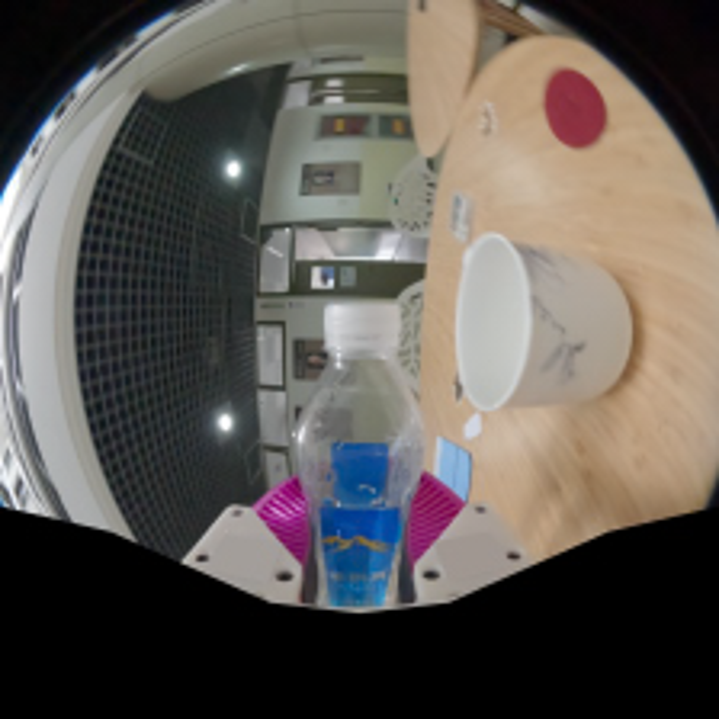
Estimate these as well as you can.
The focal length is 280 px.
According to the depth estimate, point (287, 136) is 3.85 meters from the camera.
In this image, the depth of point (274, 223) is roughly 4.11 meters.
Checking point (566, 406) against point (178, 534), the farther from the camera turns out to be point (178, 534).
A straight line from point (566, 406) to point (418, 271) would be 4.38 meters long.
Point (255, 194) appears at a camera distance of 3.63 meters.
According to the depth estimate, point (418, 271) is 4.27 meters from the camera.
